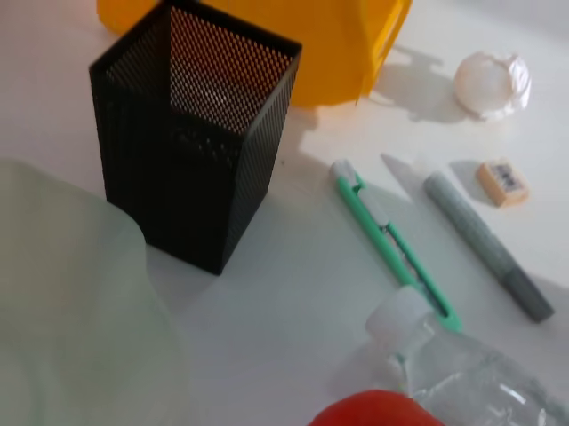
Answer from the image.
Looking at a transparency of this image from the side where it reads correctly, is the eraser to the left or right?
(1) left (2) right
=> (2)
If the bottle cap at column 396, row 319 were in the middle of the frame, which direction, left or right, would the camera turn to put the eraser there instead?
(1) left (2) right
=> (2)
Scanning this photo from bottom to top, which do you reach first, the eraser or the bottle cap at column 396, row 319?
(1) the eraser (2) the bottle cap
=> (2)
